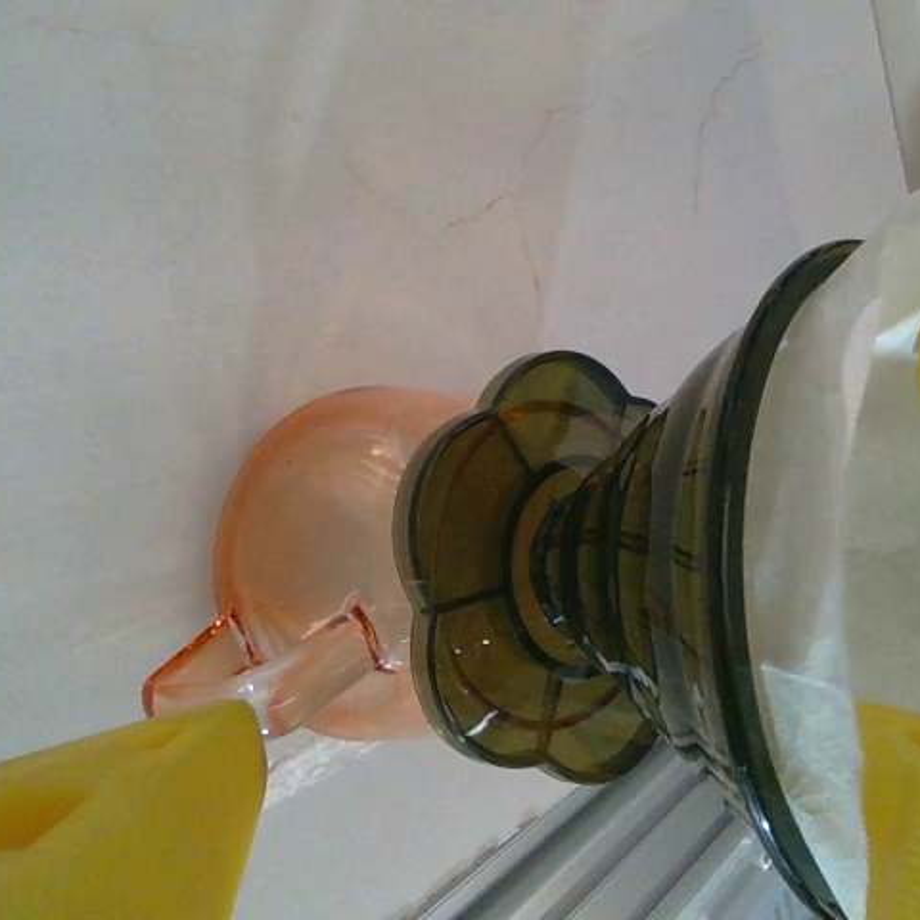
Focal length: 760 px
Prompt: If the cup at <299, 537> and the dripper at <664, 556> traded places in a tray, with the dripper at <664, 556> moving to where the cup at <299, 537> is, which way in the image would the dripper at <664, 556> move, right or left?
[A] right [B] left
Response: [B]

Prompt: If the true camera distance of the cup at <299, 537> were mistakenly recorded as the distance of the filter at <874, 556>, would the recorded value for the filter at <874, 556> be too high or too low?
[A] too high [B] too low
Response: [A]

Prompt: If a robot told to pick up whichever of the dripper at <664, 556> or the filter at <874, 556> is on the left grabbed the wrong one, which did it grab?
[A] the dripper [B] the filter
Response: [B]

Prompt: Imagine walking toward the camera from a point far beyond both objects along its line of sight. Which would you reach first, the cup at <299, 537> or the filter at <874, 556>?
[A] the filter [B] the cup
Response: [B]

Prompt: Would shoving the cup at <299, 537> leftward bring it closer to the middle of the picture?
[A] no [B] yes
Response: [A]

